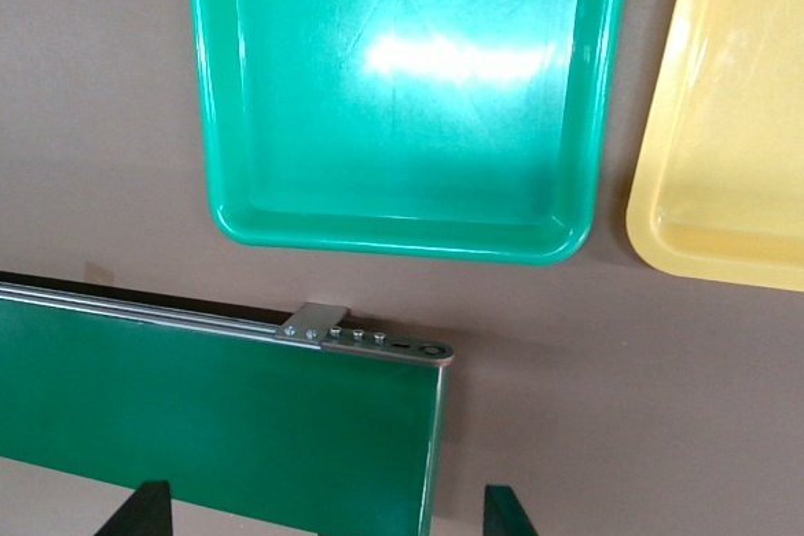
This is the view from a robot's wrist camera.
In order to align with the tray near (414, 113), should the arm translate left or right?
Right.

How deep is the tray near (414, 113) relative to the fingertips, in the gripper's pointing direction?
~194 mm.

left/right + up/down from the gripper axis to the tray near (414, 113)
42 mm right / 160 mm up.

